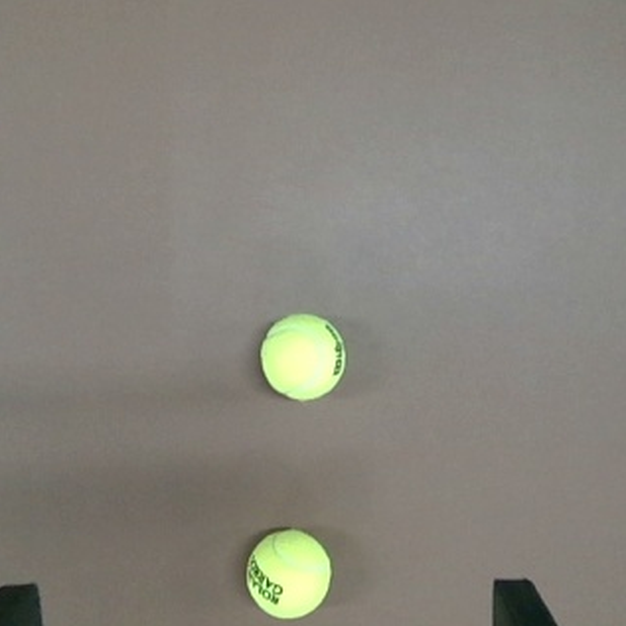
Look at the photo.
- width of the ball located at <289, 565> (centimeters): 7
